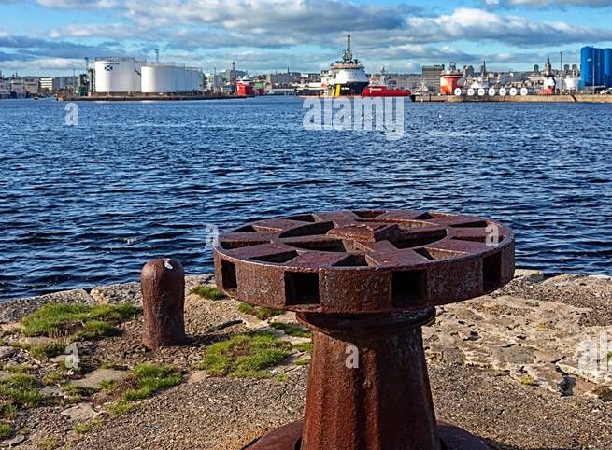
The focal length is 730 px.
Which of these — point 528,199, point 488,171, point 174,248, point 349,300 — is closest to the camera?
point 349,300

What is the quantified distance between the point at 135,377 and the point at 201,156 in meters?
33.6

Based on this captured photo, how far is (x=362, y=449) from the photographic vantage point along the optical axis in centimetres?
439

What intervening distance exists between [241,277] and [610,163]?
32518 millimetres

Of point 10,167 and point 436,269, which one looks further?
point 10,167

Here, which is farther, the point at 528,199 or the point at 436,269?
the point at 528,199

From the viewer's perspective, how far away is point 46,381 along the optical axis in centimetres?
665

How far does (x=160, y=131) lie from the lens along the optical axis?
64918 millimetres

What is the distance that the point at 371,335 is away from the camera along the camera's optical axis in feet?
13.7

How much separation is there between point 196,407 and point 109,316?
2.89 metres

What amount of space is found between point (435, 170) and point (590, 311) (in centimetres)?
2355

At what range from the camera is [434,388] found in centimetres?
626

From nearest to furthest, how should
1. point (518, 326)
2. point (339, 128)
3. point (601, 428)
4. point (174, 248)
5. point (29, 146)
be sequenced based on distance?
point (601, 428)
point (518, 326)
point (174, 248)
point (29, 146)
point (339, 128)

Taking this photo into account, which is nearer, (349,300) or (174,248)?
(349,300)

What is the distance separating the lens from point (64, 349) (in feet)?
24.5

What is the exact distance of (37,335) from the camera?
7951 millimetres

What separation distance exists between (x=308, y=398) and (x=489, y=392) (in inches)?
85.6

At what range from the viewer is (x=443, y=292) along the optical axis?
3.93 m

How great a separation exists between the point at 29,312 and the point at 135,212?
12612 mm

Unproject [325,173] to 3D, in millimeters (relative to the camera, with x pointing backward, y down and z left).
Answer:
(-31280, -2241, -861)

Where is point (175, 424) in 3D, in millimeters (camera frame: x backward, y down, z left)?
(-5666, 1469, 961)

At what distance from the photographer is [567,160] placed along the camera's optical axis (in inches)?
1380

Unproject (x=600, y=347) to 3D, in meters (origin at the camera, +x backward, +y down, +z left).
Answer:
(-7.10, 1.20, -2.88)
